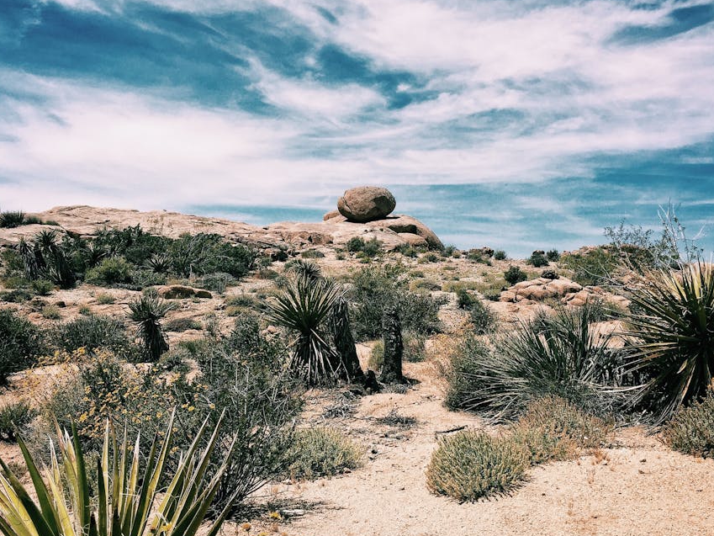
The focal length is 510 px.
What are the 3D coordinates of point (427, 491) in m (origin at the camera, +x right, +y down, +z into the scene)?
(0.80, 2.55, 5.88)

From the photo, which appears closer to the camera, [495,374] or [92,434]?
[92,434]

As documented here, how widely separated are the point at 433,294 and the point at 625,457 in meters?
17.3

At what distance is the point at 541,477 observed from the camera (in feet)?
18.6

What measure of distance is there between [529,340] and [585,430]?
8.06 ft

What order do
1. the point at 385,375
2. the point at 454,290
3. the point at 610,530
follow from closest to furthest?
the point at 610,530 < the point at 385,375 < the point at 454,290

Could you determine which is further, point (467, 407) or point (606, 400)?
point (467, 407)

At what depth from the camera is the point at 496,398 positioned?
343 inches

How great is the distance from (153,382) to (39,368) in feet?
21.5

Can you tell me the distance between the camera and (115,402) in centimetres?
683

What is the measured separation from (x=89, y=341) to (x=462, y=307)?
13.1 m

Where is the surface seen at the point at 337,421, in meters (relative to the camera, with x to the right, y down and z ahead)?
(-0.34, 2.69, 8.93)

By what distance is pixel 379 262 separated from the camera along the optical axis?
1212 inches

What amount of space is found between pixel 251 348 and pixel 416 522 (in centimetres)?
522

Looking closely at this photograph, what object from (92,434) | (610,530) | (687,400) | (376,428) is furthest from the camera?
(376,428)

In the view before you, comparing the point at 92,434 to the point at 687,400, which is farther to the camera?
the point at 687,400

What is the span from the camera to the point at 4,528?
2732 mm

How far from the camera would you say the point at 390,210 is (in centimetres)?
4834

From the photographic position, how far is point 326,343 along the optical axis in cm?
1111

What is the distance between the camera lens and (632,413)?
751 centimetres

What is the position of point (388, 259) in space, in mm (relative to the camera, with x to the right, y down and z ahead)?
(2171, -580, 34805)

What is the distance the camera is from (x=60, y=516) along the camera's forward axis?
10.2ft

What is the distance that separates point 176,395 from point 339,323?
5235 mm
